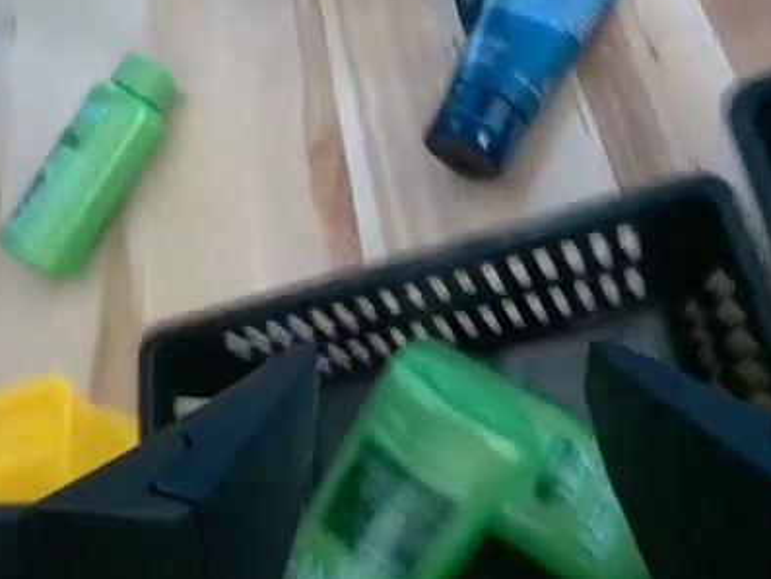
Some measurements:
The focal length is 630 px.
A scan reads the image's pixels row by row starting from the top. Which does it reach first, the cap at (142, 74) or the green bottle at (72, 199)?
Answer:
The cap.
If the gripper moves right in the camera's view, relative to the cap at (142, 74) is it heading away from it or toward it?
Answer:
Away from it.
